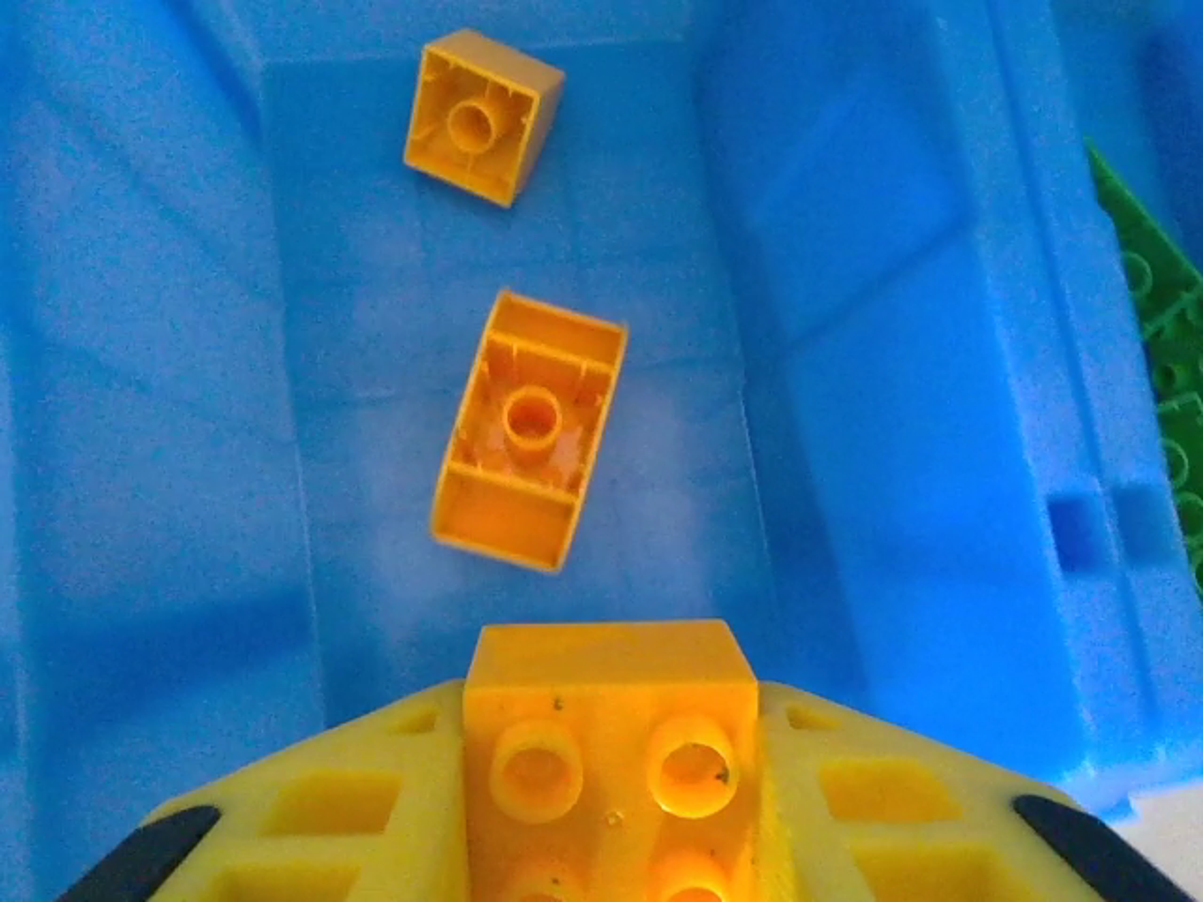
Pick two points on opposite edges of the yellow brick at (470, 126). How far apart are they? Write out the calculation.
Actual size: about 3.8 cm
Endpoints: (447, 182), (505, 47)
Size in pixels = sqrt((505 - 447)^2 + (182 - 47)^2) = 147 px
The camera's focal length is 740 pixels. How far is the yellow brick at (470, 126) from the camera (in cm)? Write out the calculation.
Distance from the camera = focal length * actual size / size in pixels = 740 * 3.8 / 147 = 19.1 cm
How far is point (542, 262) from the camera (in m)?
0.212
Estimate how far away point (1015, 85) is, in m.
0.111
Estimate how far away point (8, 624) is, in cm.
8.9
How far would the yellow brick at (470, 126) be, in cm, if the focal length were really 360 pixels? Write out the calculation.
Distance from the camera = focal length * actual size / size in pixels = 360 * 3.8 / 147 = 9.3 cm
